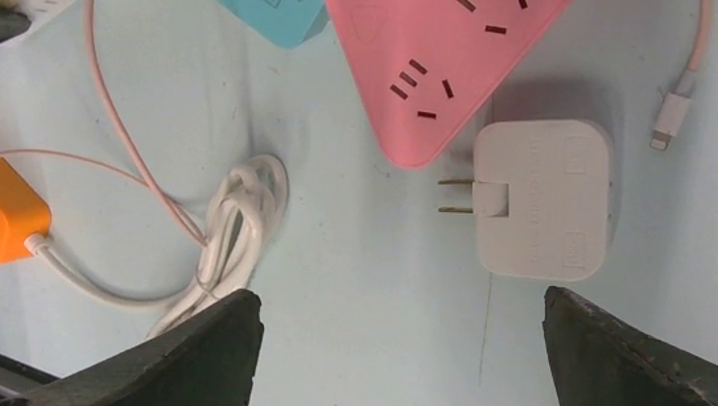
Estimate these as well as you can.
The image puts the plug seen at (541, 198) at a depth of 22.2 cm.
As far as I can tell, the pink triangular power strip seen at (459, 8) is 20.3 cm from the camera.
Measured in 3D, the distance from the pink triangular power strip seen at (459, 8) to the plug seen at (541, 198) is 7.9 cm.
